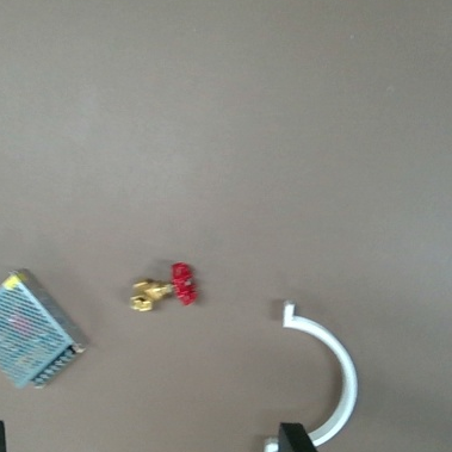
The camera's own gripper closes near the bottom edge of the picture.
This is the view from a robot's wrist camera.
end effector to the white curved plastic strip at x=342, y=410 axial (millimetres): 365
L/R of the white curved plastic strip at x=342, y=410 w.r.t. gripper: right
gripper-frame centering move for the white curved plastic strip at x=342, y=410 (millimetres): right: 211, down: 131
